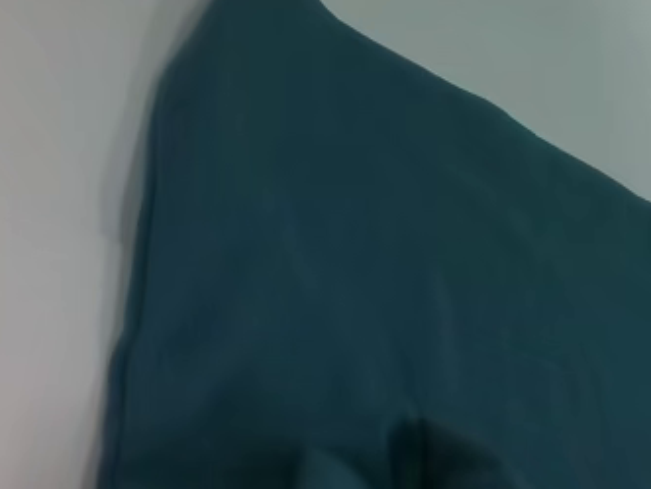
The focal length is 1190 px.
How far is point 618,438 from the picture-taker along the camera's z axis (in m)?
0.431

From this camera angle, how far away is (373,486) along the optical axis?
334mm

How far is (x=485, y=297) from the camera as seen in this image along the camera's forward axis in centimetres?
43.9

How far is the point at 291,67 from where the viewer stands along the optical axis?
0.454 meters

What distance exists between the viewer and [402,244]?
16.82 inches

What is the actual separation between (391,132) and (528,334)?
3.86 inches

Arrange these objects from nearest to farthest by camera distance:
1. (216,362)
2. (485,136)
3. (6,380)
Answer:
1. (6,380)
2. (216,362)
3. (485,136)

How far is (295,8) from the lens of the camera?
47.8 cm

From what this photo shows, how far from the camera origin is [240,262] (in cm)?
36.3

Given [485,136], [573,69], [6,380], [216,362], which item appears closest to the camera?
[6,380]

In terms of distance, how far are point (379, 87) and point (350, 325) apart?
146 mm

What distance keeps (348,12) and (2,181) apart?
24.0 centimetres

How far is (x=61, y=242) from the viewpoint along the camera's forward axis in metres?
0.326

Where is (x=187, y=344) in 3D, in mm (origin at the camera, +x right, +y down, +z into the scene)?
(-37, 27, 327)

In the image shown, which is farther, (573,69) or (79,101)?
(573,69)

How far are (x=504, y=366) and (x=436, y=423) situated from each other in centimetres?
5.7

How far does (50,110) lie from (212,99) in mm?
64

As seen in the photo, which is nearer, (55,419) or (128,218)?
(55,419)

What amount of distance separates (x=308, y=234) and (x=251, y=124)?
0.153 ft

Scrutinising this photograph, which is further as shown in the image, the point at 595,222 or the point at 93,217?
the point at 595,222

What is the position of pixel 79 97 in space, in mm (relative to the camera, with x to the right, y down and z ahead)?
(-75, -45, 372)

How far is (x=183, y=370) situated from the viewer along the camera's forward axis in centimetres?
32.0

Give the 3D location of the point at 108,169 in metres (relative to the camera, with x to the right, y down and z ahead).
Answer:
(-0.063, -0.022, 0.357)
